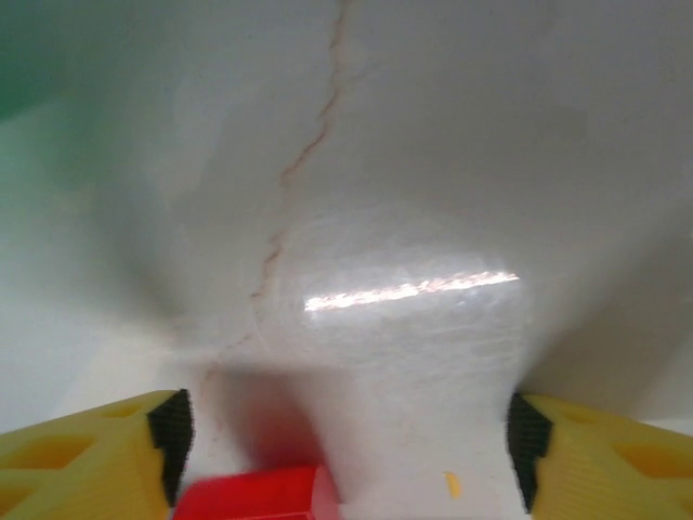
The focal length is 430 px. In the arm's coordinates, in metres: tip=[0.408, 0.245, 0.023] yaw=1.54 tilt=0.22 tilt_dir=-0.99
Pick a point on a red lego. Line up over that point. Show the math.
Red lego: pixel (292, 493)
Going straight down, the gripper lands at: (355, 391)
Gap right in the image ≈ -0.013 m
Gap up in the image ≈ -0.027 m
Image right, in the arm's axes = (cos(yaw), sin(yaw)) = (cos(1.54), sin(1.54)) = (0.031, 1.000)
Image up, in the arm's axes = (-sin(yaw), cos(yaw)) = (-1.000, 0.031)
Move = gap right × image right + gap up × image up = -0.013 × (0.031, 1.000) + (-0.027) × (-1.000, 0.031) = (0.027, -0.014) m
Target = tip + move = (0.408, 0.245) + (0.027, -0.014) = (0.435, 0.231) m
Distance to move = √(0.027² + (-0.014)²) = 0.030 m
Lined up already (within 0.02 m)? 0.030 ≥ 0.02, so no
